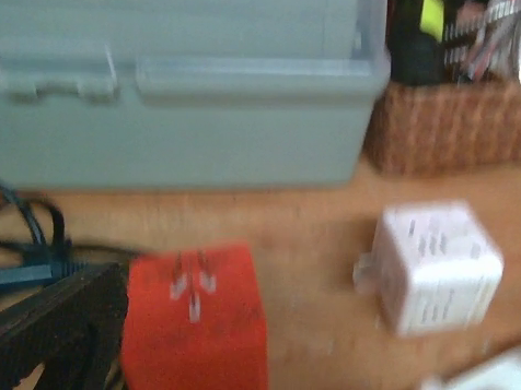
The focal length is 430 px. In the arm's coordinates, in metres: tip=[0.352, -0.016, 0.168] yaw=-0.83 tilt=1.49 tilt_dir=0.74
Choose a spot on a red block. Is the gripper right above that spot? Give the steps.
Red block: at (192, 319)
Going straight down, the gripper lands: below the picture
Gap right in the picture ~ -0.055 m
Gap up in the picture ~ 0.053 m
Picture right, in the arm's axes = (cos(yaw), sin(yaw)) = (cos(-0.83), sin(-0.83)) = (0.675, -0.738)
Picture up, in the arm's axes = (-sin(yaw), cos(yaw)) = (0.738, 0.675)
Move = gap right * picture right + gap up * picture up = -0.055 * (0.675, -0.738) + 0.053 * (0.738, 0.675) = (0.002, 0.076) m
Target = tip + move = (0.352, -0.016) + (0.002, 0.076) = (0.354, 0.060) m
Distance to move = sqrt(0.002**2 + 0.076**2) = 0.076 m
Lined up (within 0.02 m)? 0.076 >= 0.02, so no
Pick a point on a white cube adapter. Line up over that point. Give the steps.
White cube adapter: at (438, 264)
Going straight down, the gripper lands: below the picture
Gap right in the picture ~ 0.064 m
Gap up in the picture ~ 0.096 m
Picture right, in the arm's axes = (cos(yaw), sin(yaw)) = (cos(-0.83), sin(-0.83)) = (0.675, -0.738)
Picture up, in the arm's axes = (-sin(yaw), cos(yaw)) = (0.738, 0.675)
Move = gap right * picture right + gap up * picture up = 0.064 * (0.675, -0.738) + 0.096 * (0.738, 0.675) = (0.114, 0.018) m
Target = tip + move = (0.352, -0.016) + (0.114, 0.018) = (0.466, 0.002) m
Distance to move = sqrt(0.114**2 + 0.018**2) = 0.115 m
Already lined up (within 0.02 m)? 0.115 >= 0.02, so no
